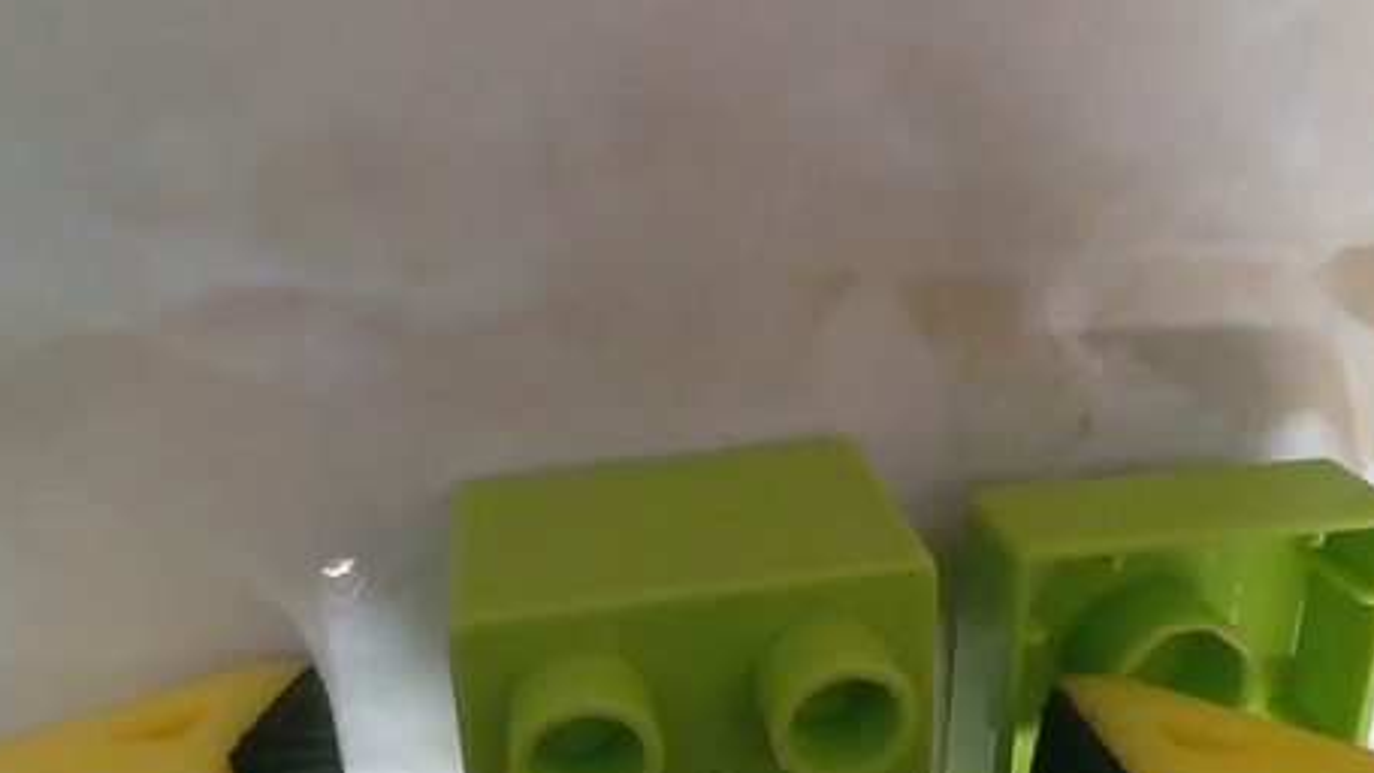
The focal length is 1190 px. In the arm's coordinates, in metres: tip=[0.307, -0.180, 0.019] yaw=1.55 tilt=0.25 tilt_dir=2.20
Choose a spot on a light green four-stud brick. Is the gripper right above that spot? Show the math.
Light green four-stud brick: pixel (693, 726)
Going straight down, the gripper lands at: (681, 730)
Error right in the picture: about -0.003 m
Error up in the picture: about 0.011 m
Picture right, in the arm's axes = (cos(yaw), sin(yaw)) = (cos(1.55), sin(1.55)) = (0.021, 1.000)
Picture up, in the arm's axes = (-sin(yaw), cos(yaw)) = (-1.000, 0.021)
Move = error right * picture right + error up * picture up = -0.003 * (0.021, 1.000) + 0.011 * (-1.000, 0.021) = (-0.011, -0.003) m
Goal = tip + move = (0.307, -0.180) + (-0.011, -0.003) = (0.296, -0.183) m
Length of the move = sqrt((-0.011)^2 + (-0.003)^2) = 0.011 m
Lined up (within 0.02 m)? 0.011 < 0.02, so yes
